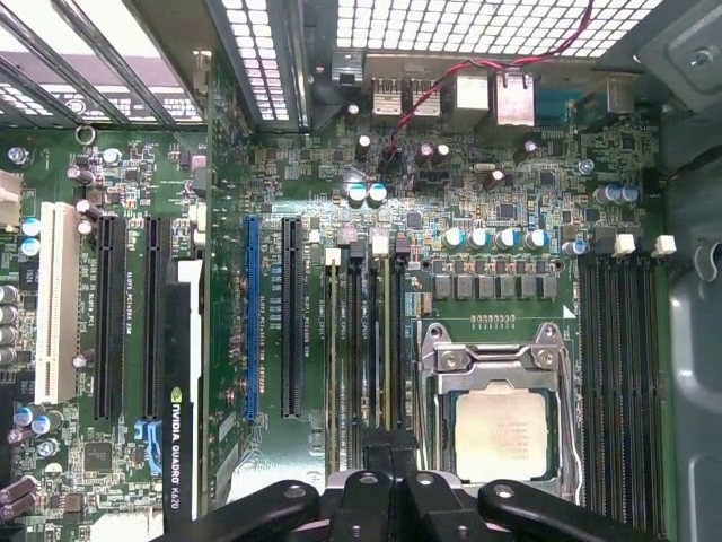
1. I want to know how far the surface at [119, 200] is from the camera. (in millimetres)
205 millimetres
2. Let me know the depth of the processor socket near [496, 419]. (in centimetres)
20.5 centimetres
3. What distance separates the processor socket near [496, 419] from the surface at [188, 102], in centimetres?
19.4 centimetres
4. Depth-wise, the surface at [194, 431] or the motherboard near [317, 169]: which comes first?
the surface at [194, 431]
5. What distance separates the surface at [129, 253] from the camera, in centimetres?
20.5 centimetres
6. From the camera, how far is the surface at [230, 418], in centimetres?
16.3 centimetres
